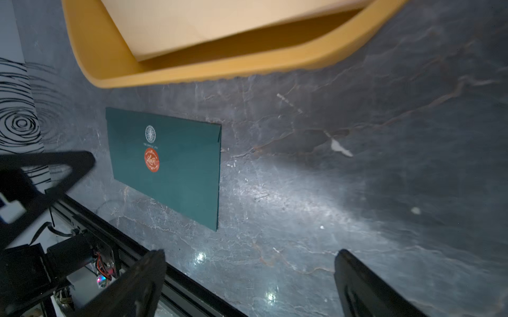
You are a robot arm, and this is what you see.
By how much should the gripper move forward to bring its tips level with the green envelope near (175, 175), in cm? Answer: 12.2 centimetres
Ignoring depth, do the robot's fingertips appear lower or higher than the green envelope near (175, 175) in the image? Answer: Lower
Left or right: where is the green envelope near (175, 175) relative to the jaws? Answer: Left
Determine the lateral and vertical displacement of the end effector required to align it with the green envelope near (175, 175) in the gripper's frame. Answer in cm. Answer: Left by 9.2 centimetres, then down by 2.7 centimetres
